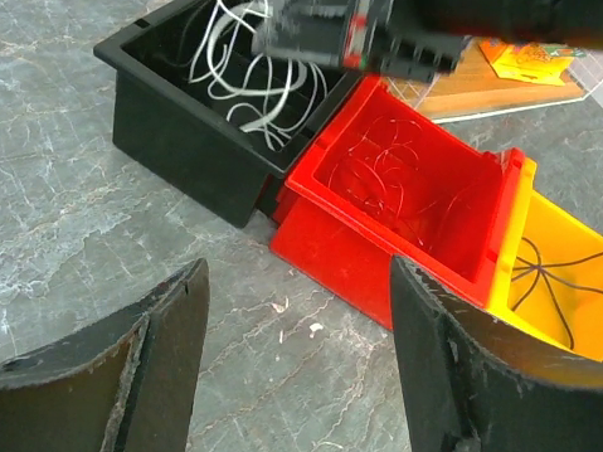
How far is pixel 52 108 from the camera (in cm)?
31.6

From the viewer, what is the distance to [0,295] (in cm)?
24.7

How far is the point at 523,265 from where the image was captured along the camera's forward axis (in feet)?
1.238

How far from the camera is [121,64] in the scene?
25.0cm

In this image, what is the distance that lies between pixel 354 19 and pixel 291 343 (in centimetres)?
17.9

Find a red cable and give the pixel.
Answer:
(393, 164)

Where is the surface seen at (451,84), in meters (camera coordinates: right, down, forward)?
(0.146, -0.137, 0.473)

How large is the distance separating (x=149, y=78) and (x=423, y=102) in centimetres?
26.9

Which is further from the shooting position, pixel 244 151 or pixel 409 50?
pixel 244 151

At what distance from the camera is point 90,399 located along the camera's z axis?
2.64 inches

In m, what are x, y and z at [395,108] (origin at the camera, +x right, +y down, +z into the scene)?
(0.073, -0.090, 0.376)

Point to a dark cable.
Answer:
[575, 276]

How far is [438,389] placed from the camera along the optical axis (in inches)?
3.82

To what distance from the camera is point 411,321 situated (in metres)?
0.120

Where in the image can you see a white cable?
[270, 117]

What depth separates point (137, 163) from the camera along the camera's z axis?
1.038 feet

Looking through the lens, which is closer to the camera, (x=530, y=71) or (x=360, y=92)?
(x=360, y=92)

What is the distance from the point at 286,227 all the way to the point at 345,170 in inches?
3.81

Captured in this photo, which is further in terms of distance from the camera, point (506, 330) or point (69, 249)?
point (69, 249)

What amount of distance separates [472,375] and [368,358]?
9.03 inches
